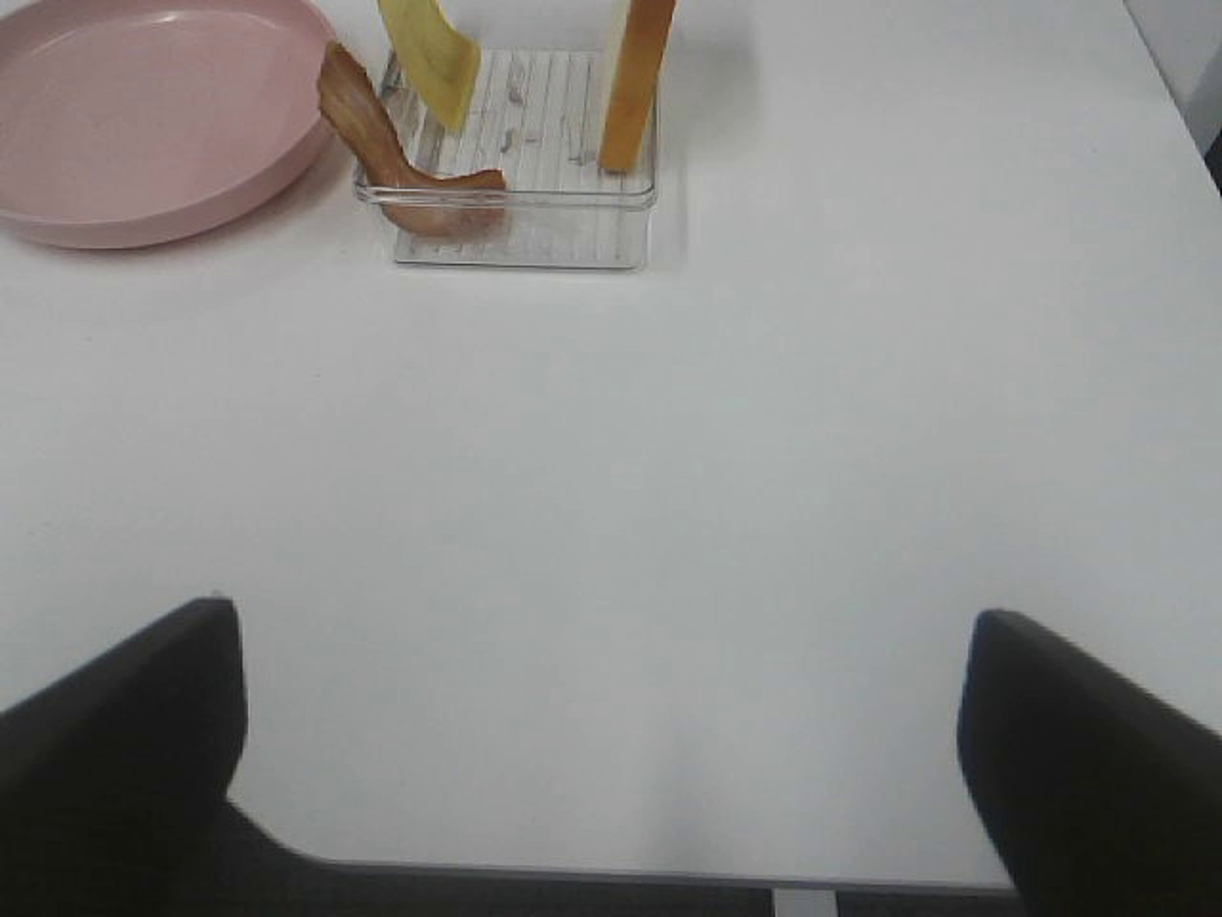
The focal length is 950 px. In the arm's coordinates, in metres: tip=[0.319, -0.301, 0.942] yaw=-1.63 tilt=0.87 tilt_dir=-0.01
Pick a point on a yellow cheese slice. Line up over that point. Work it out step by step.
Yellow cheese slice: at (440, 58)
Going straight down, the gripper lands at: (632, 844)
Offset right in the picture ≈ -0.094 m
Offset up in the picture ≈ 0.377 m
Picture right, in the arm's axes = (cos(yaw), sin(yaw)) = (cos(-1.63), sin(-1.63)) = (-0.059, -0.998)
Picture up, in the arm's axes = (-sin(yaw), cos(yaw)) = (0.998, -0.059)
Move = offset right × picture right + offset up × picture up = -0.094 × (-0.059, -0.998) + 0.377 × (0.998, -0.059) = (0.382, 0.072) m
Target = tip + move = (0.319, -0.301) + (0.382, 0.072) = (0.701, -0.229) m
Length of the move = √(0.382² + 0.072²) = 0.389 m
Lined up to begin with (within 0.02 m)? 0.389 ≥ 0.02, so no
